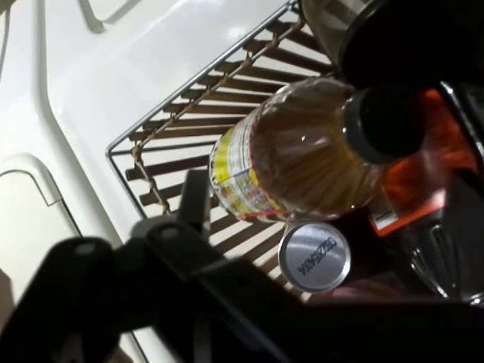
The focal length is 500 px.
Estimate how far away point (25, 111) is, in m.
0.514
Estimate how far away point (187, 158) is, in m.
0.362
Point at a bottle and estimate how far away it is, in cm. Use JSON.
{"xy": [302, 158], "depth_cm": 20.5}
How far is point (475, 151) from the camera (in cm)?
23.3
